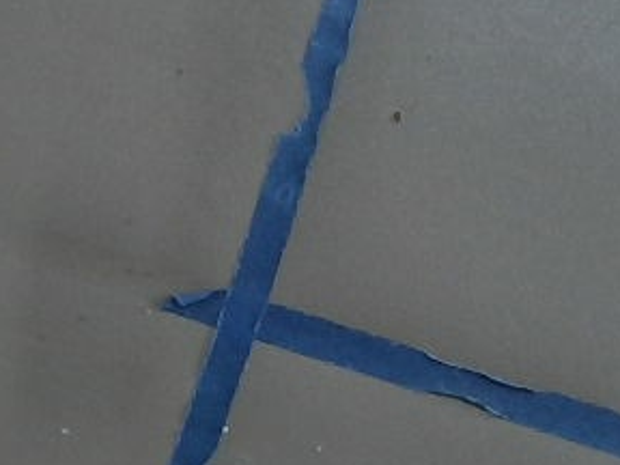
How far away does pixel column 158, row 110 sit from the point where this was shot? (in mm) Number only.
248
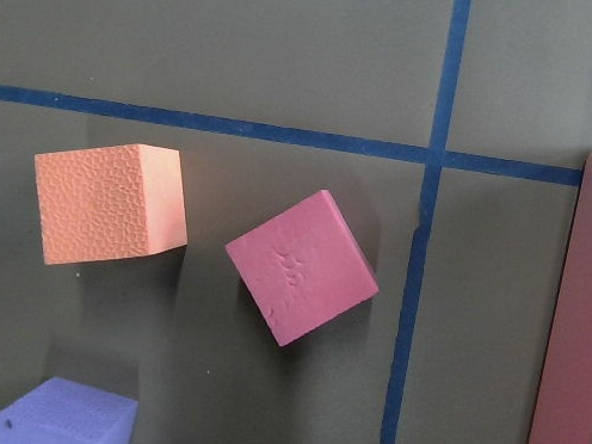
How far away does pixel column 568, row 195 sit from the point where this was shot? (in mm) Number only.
325
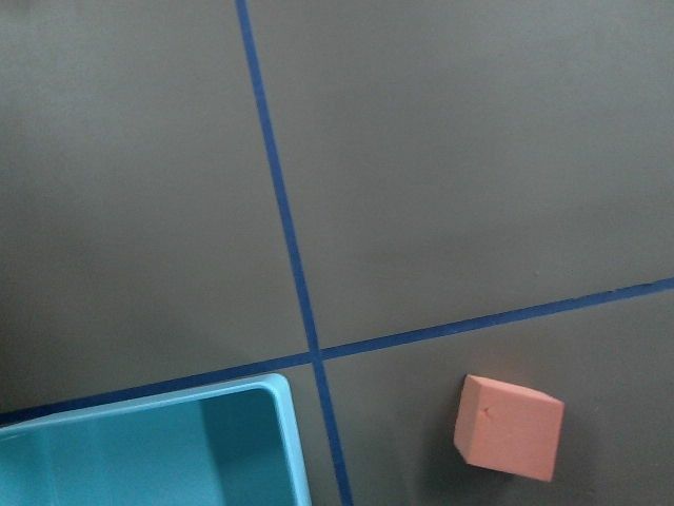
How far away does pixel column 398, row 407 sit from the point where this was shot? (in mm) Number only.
411
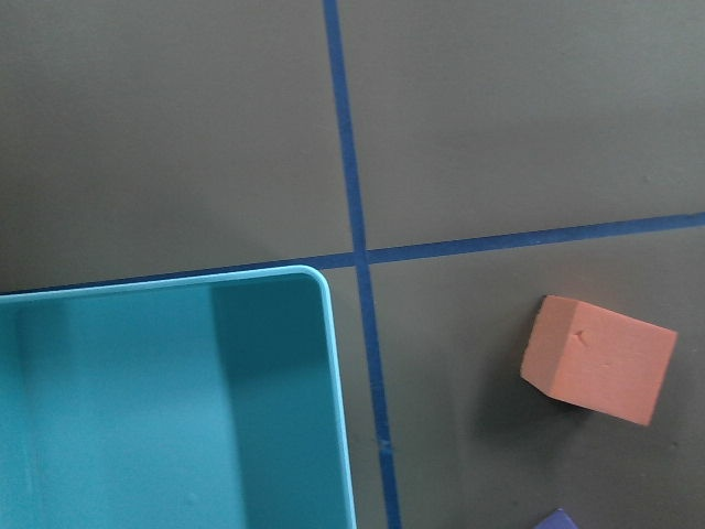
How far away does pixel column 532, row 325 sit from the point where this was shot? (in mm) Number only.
364
